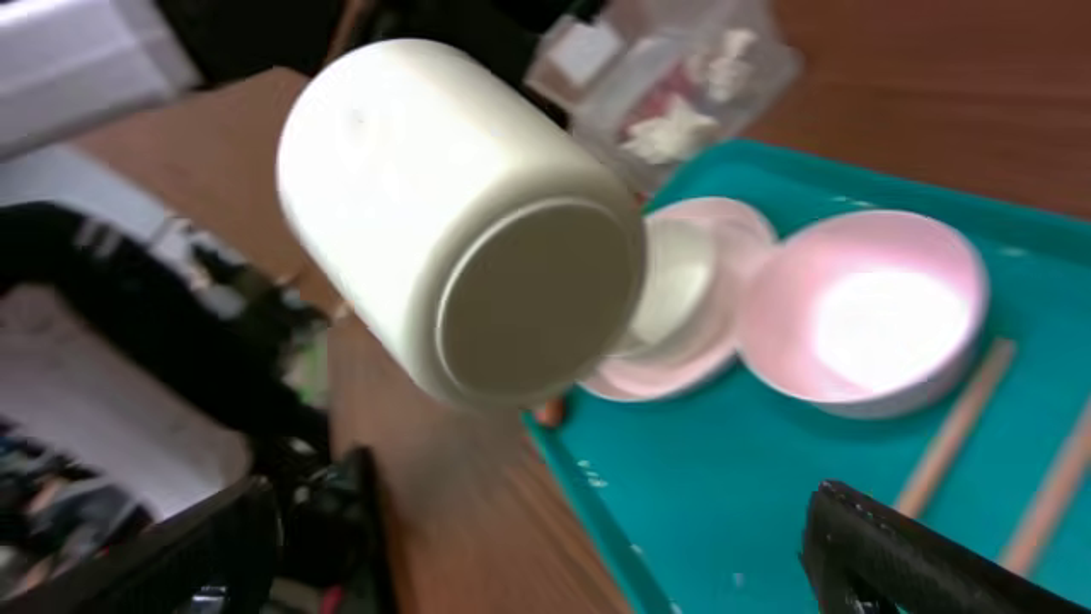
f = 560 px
gripper aperture needed for the bowl @ (865,301), in m? Roughly is fine. approx. 0.11 m
What distance separates the bowl @ (865,301) from the camera, in m? Roughly is fine. approx. 0.33 m
